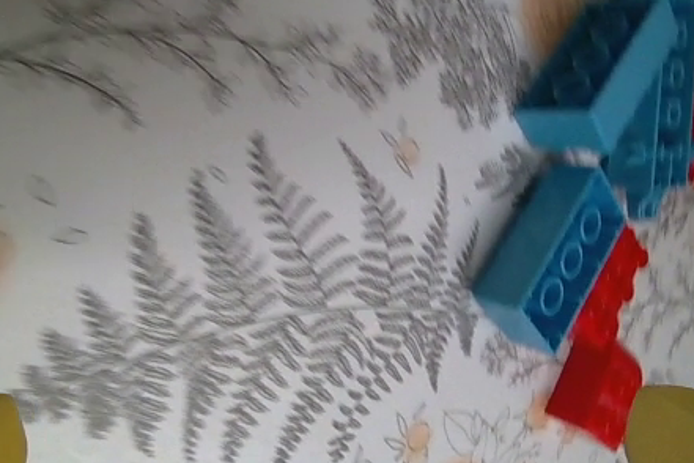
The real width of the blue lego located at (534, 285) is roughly 4 centimetres.
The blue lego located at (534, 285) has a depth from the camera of 20 centimetres.
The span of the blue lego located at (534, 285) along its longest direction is 7 centimetres.
